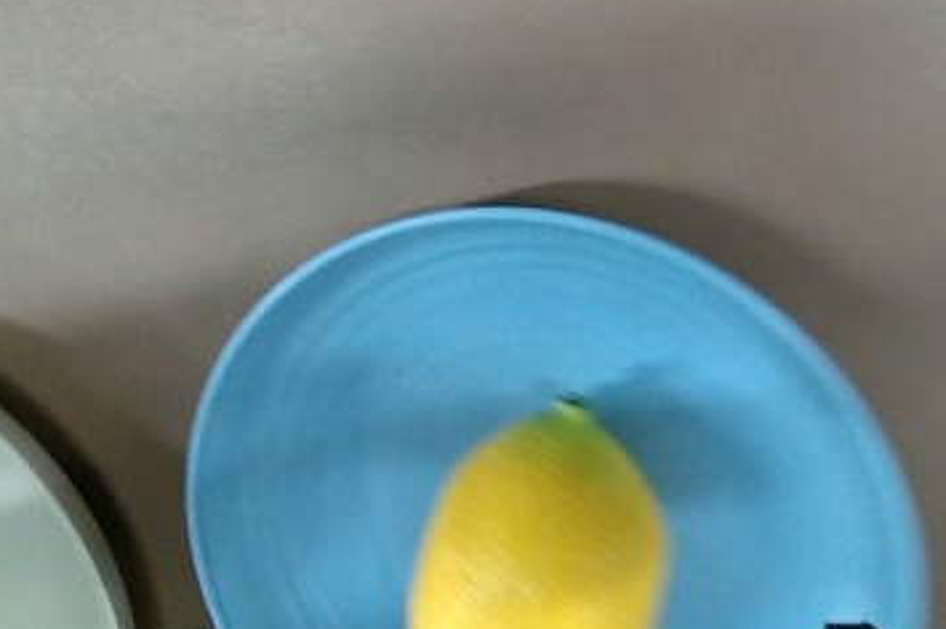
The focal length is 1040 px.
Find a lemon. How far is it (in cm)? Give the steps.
Location: (536, 585)
Edge pixels: (420, 556), (660, 609)
Size in the image = √((660 - 420)² + (609 - 556)²) = 246 px
True size ≈ 5.9 cm
Distance = focal length × true size / size in the image = 1040 × 5.9 / 246 = 24.9 cm
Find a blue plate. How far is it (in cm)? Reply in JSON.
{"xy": [798, 451], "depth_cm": 26.1}
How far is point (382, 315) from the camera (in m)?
0.278
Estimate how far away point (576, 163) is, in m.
0.267
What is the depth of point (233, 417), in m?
0.289
